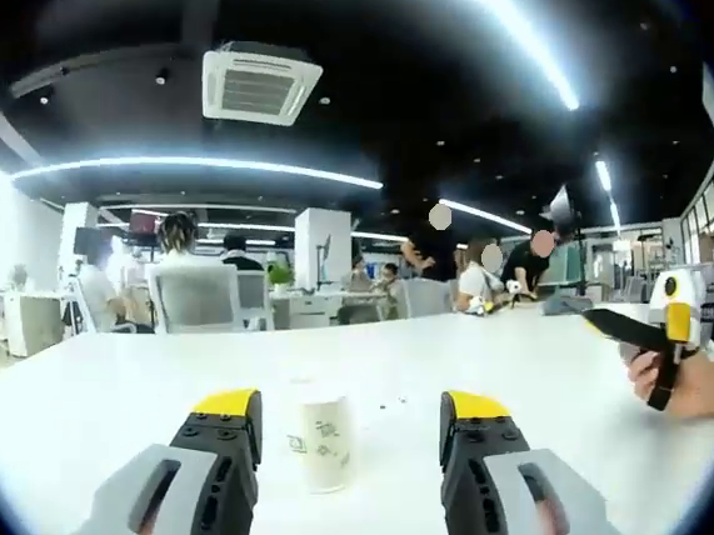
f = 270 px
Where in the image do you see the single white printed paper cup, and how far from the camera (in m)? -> (321, 443), 0.15 m
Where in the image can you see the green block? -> I don't see the green block anywhere in the frame.
